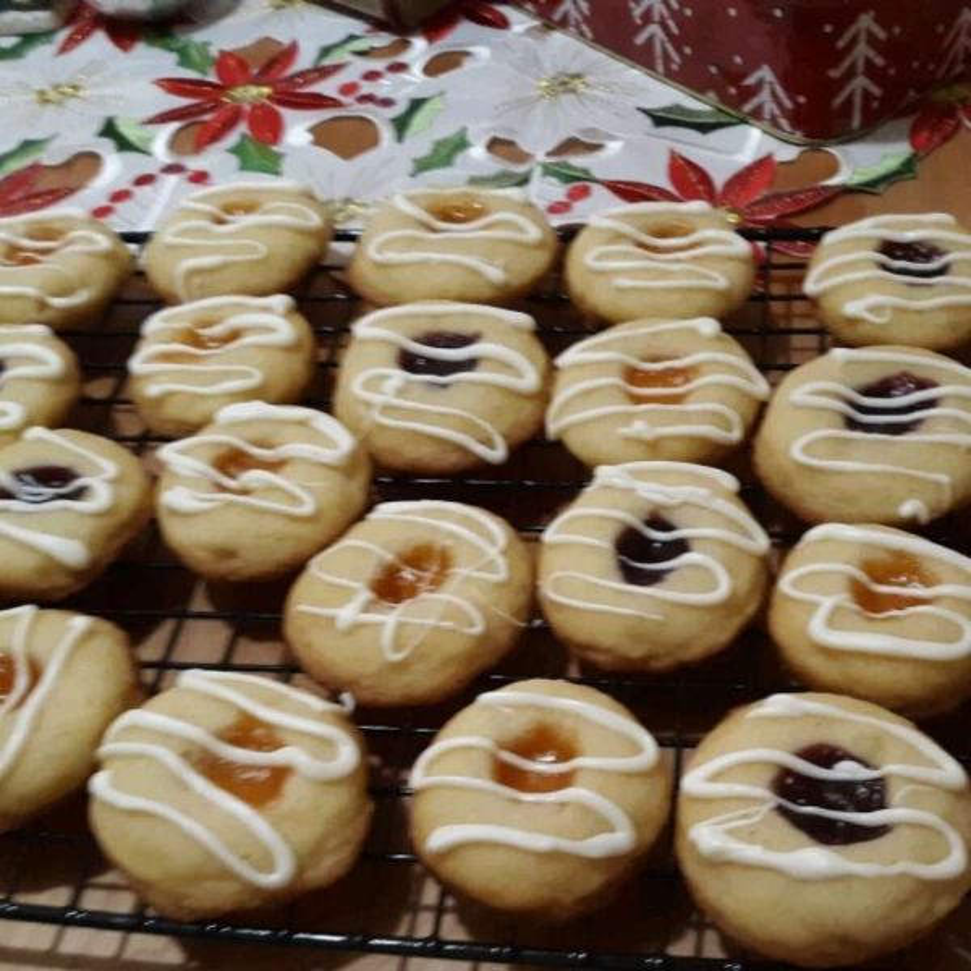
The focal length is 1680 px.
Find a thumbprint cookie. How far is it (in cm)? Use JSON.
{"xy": [230, 793], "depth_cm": 32.4}
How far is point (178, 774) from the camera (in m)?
0.33
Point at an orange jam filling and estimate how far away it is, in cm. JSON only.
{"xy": [240, 772], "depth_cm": 32.9}
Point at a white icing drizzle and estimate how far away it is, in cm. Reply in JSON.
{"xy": [237, 754], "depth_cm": 32.9}
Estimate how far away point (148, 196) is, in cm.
47.7
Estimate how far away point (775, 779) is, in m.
0.32
